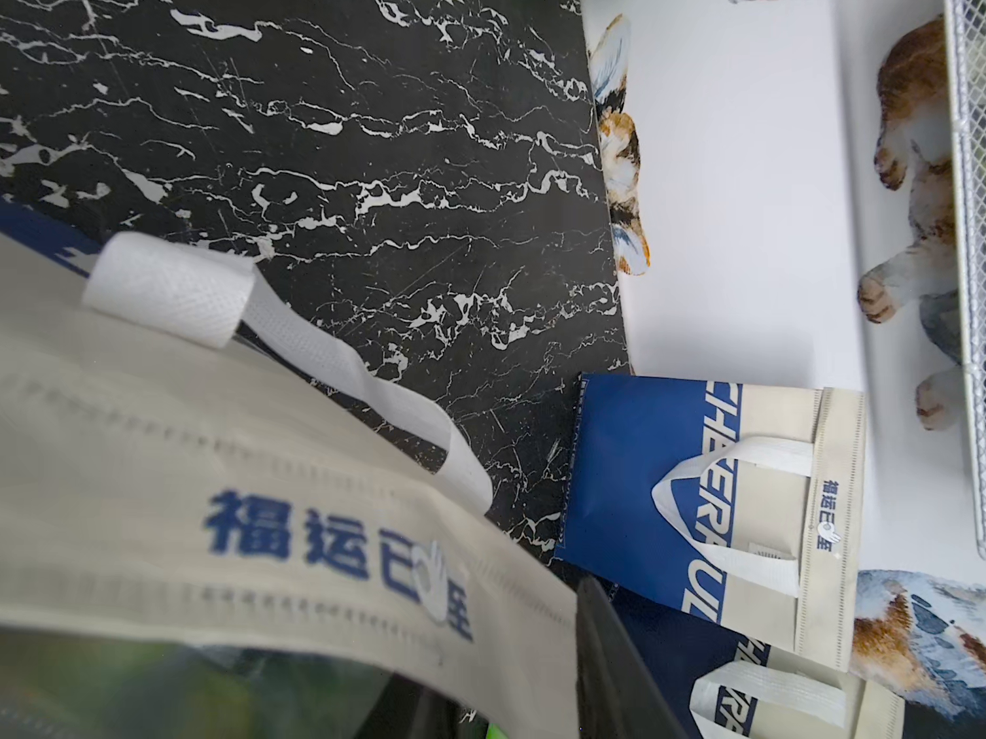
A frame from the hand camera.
Which direction, right or left, do you sweep the white handle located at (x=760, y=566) to get it closer to the gripper, as the camera sees it?
Answer:
Left.
Seen from the wrist camera, if a straight sideways move brings the gripper against the white handle, which side of the white handle, left or right, gets touched?
Answer:
Left.
To slide the bag located at (x=725, y=530) toward the centre of the photo, which side of it should you push on, left or right?
Answer:
Right.
